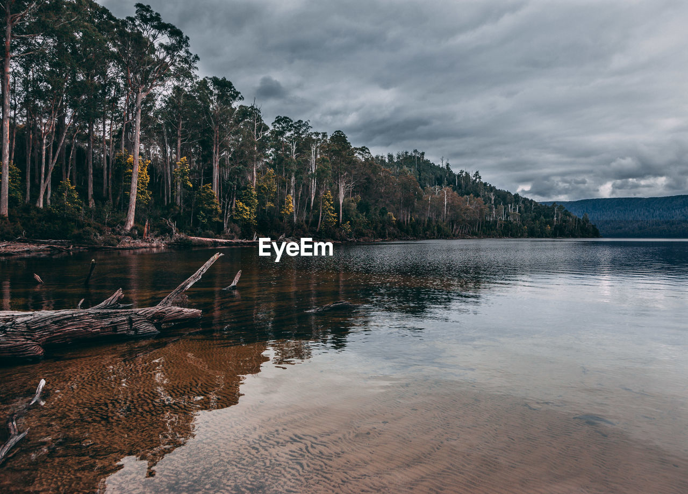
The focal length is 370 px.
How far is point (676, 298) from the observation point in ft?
57.2

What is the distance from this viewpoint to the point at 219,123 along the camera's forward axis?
64.5 meters

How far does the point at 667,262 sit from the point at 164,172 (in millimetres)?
77848

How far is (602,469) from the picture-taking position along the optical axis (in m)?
4.45

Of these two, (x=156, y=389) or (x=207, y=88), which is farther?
(x=207, y=88)

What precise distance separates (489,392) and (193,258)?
1293 inches

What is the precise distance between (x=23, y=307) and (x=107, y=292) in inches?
138

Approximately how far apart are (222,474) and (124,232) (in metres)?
49.2

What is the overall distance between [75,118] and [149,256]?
3012 cm

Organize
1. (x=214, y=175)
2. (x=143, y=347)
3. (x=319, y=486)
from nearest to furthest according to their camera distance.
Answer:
(x=319, y=486), (x=143, y=347), (x=214, y=175)

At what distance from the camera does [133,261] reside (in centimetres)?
2995

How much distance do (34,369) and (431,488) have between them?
786 centimetres

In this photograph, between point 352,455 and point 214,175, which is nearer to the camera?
point 352,455

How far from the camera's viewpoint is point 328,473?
4219mm

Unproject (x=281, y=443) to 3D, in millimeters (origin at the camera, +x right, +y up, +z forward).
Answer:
(-819, -2591, 4852)

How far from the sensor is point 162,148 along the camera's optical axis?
74438 mm

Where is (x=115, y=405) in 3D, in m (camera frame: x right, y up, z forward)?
(-3.61, -2.52, 5.83)

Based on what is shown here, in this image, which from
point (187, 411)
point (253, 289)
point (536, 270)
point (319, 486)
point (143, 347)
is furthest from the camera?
point (536, 270)

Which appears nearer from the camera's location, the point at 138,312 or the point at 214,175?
the point at 138,312

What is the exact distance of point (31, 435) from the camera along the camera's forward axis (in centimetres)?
489

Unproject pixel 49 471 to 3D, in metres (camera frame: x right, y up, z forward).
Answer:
(-3.33, -2.55, 4.17)

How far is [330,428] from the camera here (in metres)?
5.26

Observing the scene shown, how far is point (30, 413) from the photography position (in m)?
5.49
